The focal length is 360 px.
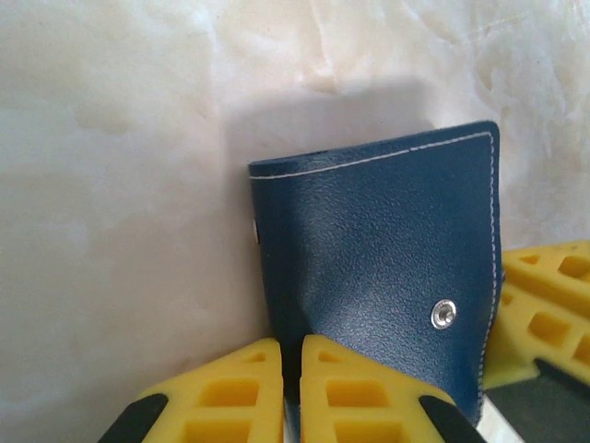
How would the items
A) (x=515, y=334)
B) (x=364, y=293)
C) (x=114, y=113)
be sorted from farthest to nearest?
(x=515, y=334) > (x=364, y=293) > (x=114, y=113)

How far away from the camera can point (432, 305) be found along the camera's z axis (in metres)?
0.103

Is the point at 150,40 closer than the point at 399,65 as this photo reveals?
Yes

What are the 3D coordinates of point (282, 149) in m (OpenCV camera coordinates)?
(-0.002, -0.019, 0.093)

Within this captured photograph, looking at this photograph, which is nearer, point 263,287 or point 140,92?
point 140,92

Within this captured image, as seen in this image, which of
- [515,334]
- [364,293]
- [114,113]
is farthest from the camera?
[515,334]

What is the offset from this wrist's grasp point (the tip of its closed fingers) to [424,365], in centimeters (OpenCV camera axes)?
(3.9, 0.7, 1.2)

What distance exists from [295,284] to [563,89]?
196mm

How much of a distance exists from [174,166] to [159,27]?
28 millimetres

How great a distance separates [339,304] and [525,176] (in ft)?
0.450

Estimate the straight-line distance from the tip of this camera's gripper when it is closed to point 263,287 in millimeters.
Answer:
20

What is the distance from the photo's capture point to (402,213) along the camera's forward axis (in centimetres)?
9.4

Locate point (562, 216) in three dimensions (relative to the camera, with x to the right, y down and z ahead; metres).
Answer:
(0.157, -0.005, 0.205)

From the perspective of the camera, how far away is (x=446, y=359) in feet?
0.360

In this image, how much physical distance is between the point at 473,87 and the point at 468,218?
0.067 metres

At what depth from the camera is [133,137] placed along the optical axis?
0.072 metres

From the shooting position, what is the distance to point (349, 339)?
9.4 centimetres

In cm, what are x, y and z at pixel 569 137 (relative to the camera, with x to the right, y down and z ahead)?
(15.6, -4.9, 20.0)

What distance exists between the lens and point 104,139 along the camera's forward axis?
6.9cm

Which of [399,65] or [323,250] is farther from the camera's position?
[399,65]

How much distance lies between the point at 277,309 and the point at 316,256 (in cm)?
1.6

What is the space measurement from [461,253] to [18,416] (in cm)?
11.0

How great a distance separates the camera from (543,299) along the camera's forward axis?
124 millimetres

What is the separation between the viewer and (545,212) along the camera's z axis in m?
0.190

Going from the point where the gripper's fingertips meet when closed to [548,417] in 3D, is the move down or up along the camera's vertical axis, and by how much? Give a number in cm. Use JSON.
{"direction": "down", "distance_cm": 2.6}

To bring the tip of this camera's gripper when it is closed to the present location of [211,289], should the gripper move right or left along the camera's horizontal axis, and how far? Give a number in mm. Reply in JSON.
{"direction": "left", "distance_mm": 19}

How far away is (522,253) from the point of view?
0.135 metres
